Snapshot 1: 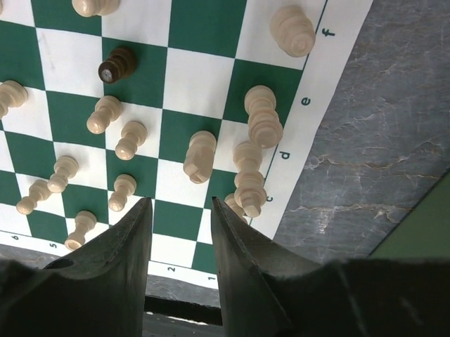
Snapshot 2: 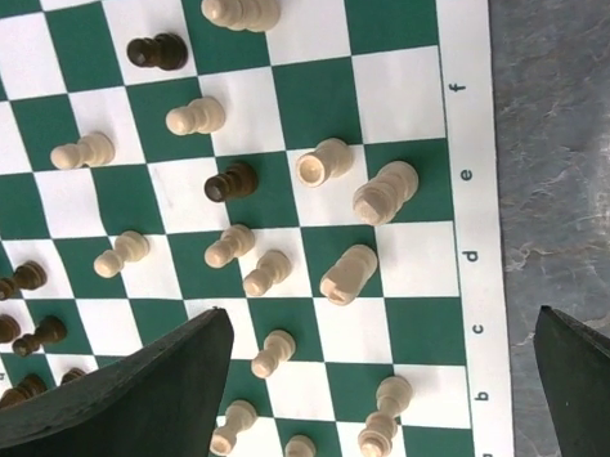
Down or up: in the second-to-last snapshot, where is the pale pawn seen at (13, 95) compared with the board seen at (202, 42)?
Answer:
Down.
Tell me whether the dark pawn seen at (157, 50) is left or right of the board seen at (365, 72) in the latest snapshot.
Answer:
Left.
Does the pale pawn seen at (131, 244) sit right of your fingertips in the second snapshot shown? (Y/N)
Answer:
N.
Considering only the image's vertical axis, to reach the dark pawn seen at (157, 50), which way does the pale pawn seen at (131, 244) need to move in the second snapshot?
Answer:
Up.
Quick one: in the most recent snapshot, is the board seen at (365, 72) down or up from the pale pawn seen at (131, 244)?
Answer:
Up.
